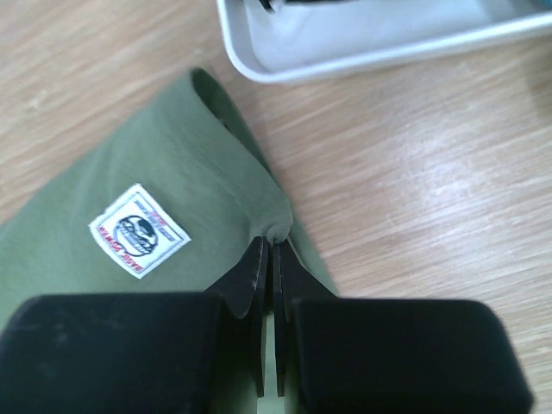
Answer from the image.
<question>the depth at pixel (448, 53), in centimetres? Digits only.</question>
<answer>14.1</answer>
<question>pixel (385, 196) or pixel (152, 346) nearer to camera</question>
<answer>pixel (152, 346)</answer>
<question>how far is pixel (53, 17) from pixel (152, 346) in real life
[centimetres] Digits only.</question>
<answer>21.5</answer>
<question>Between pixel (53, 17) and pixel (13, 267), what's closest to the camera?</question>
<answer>pixel (53, 17)</answer>
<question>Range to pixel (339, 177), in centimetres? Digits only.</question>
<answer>17.1</answer>
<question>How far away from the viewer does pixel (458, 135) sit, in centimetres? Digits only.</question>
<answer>15.8</answer>
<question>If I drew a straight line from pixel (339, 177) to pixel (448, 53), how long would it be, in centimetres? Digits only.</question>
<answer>7.1</answer>
